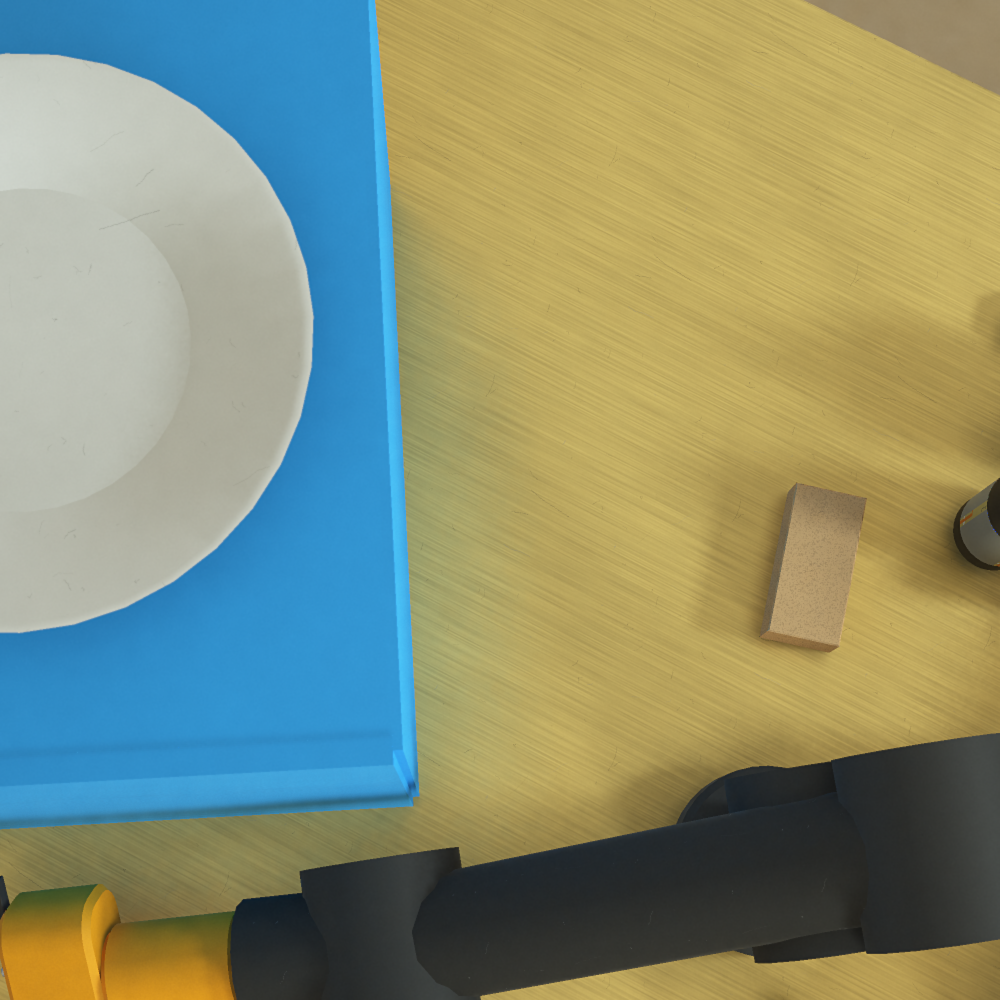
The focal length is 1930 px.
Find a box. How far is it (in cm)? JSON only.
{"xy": [813, 567], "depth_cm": 105.6}
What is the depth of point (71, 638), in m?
0.678
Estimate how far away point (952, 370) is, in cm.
111.1
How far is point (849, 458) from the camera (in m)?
1.099
